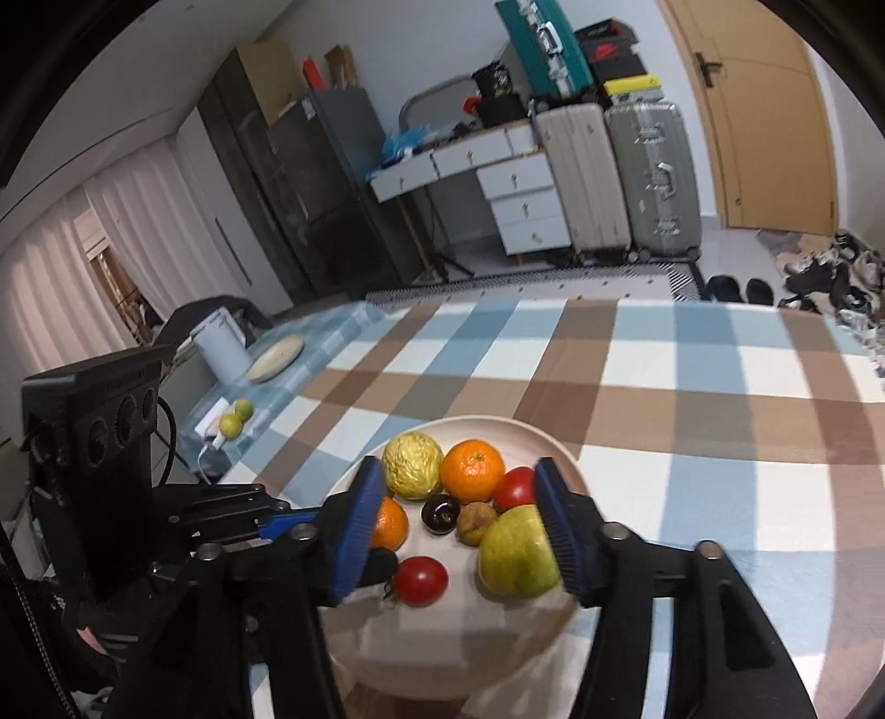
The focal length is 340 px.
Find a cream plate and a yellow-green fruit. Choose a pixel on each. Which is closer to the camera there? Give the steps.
Cream plate: pixel (277, 358), depth ≈ 85.8 cm
Yellow-green fruit: pixel (413, 458), depth ≈ 22.0 cm
Comparison: 22.0 < 85.8
Closer: yellow-green fruit
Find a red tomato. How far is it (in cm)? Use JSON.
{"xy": [419, 582], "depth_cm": 16.2}
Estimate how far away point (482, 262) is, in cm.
197.0
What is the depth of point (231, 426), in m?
0.62
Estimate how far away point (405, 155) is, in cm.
153.9
